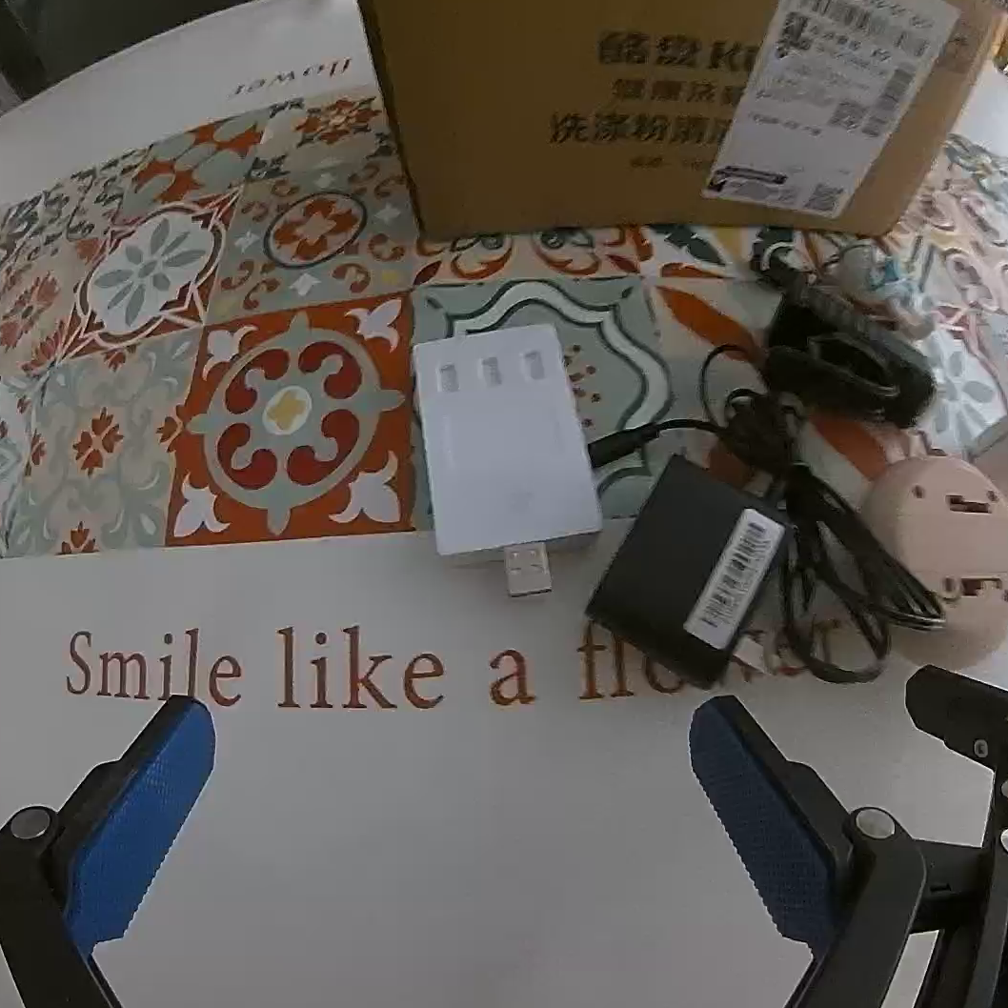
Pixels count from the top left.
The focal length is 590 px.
Q1. From the camera, which is not to the right of the other, the white adapter at (508, 467) or the black power adapter at (688, 574)?
A1. The white adapter

Q2. Suppose the white adapter at (508, 467) is pushed on its right side, camera view. Does it slide toward the black power adapter at (688, 574)?
A2. No

